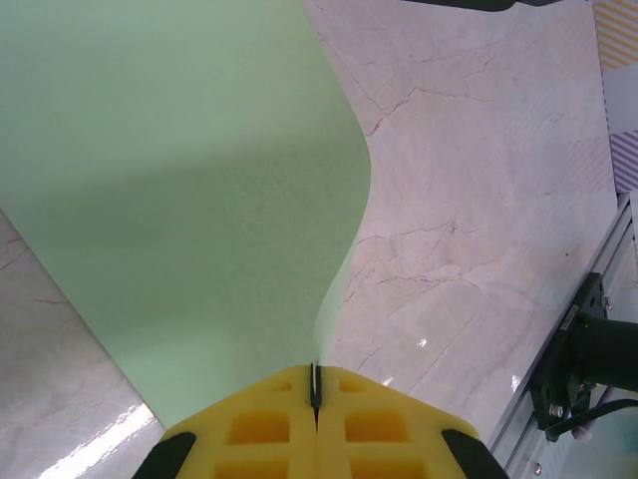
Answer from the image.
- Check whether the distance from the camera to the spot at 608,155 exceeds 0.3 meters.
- Yes.
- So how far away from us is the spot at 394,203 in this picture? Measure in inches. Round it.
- Roughly 8 inches.
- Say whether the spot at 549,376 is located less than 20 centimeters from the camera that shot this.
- No.
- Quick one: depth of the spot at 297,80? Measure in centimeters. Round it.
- Its depth is about 17 centimeters.
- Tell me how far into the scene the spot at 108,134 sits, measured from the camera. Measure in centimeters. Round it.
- It's roughly 12 centimeters from the lens.
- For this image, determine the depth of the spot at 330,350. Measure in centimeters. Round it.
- Around 18 centimeters.
